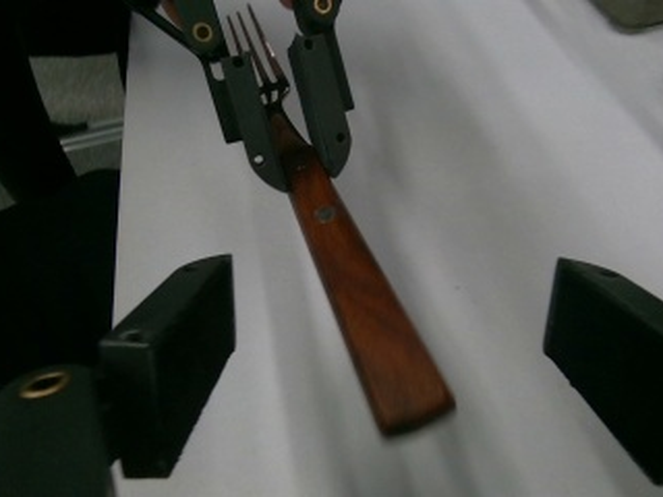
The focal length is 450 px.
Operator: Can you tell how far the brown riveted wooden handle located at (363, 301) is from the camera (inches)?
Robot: about 4.4 inches
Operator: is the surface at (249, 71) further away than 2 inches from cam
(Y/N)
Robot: Y
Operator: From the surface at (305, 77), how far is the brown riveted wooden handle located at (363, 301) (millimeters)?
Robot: about 64 millimeters
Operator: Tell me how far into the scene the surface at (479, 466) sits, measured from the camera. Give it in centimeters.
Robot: about 13.1 centimeters
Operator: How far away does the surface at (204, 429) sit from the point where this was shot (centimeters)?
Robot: about 14.7 centimeters
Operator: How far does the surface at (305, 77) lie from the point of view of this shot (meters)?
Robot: about 0.126 meters
